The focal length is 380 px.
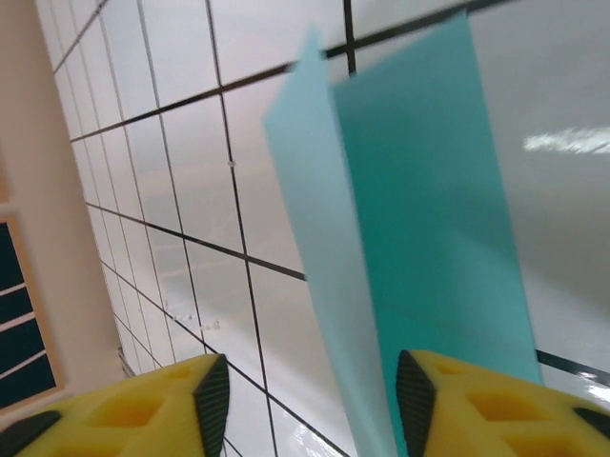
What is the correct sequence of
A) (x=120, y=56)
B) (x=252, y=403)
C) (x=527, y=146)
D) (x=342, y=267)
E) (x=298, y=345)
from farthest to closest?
(x=120, y=56) → (x=252, y=403) → (x=298, y=345) → (x=342, y=267) → (x=527, y=146)

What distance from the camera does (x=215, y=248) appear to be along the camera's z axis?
268mm

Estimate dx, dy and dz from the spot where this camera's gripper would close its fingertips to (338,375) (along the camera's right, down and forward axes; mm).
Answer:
(15, 39, 99)

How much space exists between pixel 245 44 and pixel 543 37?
0.135 m

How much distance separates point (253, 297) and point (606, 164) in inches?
7.71

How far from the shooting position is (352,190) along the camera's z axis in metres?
0.153

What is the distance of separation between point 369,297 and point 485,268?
55 mm

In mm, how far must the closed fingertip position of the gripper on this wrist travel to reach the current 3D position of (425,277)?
63

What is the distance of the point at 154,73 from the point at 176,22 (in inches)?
2.22

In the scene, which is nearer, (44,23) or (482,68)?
(482,68)

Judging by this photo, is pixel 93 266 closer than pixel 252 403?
No

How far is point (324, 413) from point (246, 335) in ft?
0.266

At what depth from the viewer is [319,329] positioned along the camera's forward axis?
195 mm

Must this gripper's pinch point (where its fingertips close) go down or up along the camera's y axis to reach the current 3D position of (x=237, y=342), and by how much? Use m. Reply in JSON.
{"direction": "down", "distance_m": 0.047}

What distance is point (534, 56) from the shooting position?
0.309ft

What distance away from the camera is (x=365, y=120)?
14.0 cm

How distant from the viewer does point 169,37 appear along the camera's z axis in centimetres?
24.6

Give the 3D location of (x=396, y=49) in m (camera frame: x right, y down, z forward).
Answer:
(0.030, -0.060, 0.123)

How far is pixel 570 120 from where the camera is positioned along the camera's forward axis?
3.60 inches

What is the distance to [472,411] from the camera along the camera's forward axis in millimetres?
62

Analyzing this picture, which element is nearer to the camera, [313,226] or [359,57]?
[359,57]

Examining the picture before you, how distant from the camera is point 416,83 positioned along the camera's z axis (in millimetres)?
121

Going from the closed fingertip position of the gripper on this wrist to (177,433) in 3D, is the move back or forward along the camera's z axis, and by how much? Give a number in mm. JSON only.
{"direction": "back", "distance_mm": 31}

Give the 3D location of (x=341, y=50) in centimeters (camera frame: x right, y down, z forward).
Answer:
(1.4, -6.8, 14.0)

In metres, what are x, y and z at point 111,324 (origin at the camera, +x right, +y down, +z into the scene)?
(-0.362, 0.172, 0.702)

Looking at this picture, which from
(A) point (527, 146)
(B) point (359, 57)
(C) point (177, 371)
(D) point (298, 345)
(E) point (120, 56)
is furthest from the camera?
(E) point (120, 56)

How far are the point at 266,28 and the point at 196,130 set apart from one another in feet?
0.321
